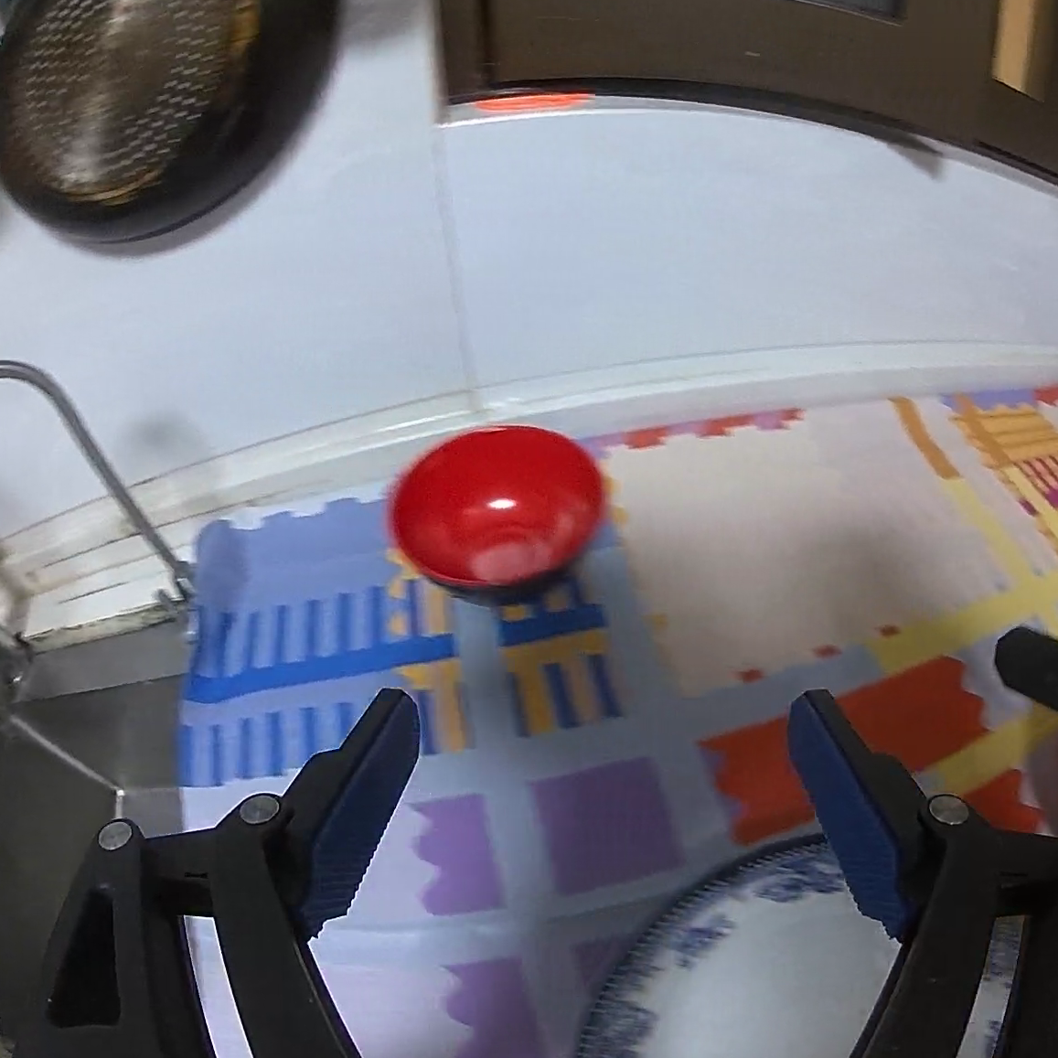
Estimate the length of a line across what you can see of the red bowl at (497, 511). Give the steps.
True size ≈ 11.3 cm
Edges: (416, 569), (585, 448)
Size in pixels = √((585 − 416)² + (569 − 448)²) = 208 px
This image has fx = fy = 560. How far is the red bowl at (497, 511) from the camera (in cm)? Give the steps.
Distance = focal length × true size / size in pixels = 560 × 11.3 / 208 = 30.4 cm
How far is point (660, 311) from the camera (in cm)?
34.8
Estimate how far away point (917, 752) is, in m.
0.252
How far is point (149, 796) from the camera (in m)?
0.234
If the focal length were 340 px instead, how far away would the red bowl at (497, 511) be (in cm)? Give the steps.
Distance = focal length × true size / size in pixels = 340 × 11.3 / 208 = 18.5 cm
